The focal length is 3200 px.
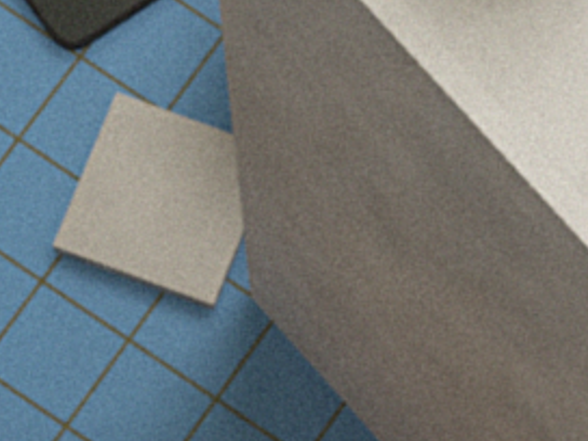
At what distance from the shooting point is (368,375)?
1.117 meters

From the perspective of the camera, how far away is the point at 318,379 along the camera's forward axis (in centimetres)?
120.5

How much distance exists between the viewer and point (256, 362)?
1.207 meters

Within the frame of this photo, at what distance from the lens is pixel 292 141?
3.096 ft

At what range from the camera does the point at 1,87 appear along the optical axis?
48.72 inches
